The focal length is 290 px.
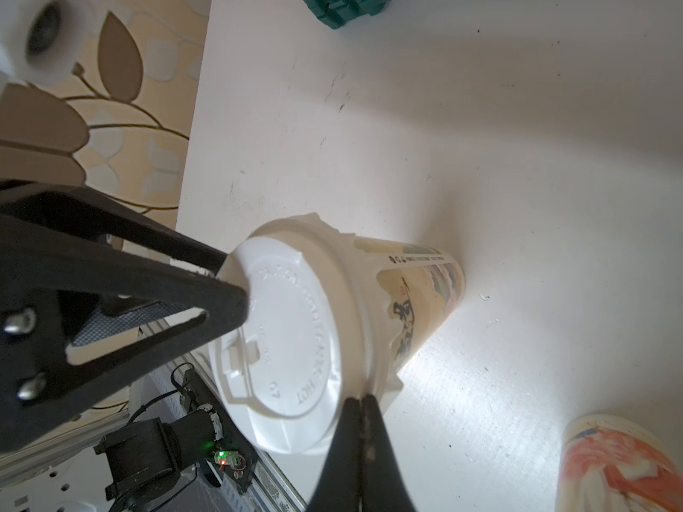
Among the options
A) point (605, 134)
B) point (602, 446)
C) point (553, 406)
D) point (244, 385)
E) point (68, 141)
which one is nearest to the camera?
point (244, 385)

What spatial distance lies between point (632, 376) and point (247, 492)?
48.2 cm

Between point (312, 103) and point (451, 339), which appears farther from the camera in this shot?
point (312, 103)

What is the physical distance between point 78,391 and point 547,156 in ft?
0.908

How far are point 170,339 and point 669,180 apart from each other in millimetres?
278

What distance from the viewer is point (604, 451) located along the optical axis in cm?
15.3

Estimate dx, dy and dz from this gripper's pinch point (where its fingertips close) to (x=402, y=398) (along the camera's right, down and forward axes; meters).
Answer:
(0.054, 0.079, 0.180)

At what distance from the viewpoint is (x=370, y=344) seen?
10.5 centimetres

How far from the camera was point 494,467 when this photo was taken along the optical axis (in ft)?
0.750

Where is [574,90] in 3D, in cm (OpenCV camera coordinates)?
(16.2, -10.7, 18.8)

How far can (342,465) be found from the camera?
6.8cm

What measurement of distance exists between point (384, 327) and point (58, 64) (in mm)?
137

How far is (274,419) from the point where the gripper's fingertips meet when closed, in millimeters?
44

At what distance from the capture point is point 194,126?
49.7 centimetres

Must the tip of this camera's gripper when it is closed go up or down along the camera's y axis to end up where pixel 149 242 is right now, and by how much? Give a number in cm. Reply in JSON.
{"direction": "up", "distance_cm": 5.4}

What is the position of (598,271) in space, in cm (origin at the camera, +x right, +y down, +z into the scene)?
(17.4, 1.0, 18.4)

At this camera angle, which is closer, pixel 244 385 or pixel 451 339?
pixel 244 385

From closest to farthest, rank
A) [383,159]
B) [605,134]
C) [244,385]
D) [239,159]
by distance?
[244,385] < [605,134] < [383,159] < [239,159]

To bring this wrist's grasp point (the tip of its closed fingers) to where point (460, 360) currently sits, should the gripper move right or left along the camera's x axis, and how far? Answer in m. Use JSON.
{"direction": "right", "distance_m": 0.097}

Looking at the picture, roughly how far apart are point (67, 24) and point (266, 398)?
13.9 cm

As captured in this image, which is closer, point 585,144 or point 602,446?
point 602,446

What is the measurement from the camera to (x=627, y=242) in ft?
0.575

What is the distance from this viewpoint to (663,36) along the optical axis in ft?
0.530

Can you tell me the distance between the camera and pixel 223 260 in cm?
14.6

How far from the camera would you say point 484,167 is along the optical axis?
224 mm

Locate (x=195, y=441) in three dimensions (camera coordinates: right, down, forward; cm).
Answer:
(-21.1, 25.2, 43.5)

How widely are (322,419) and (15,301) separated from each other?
0.327ft
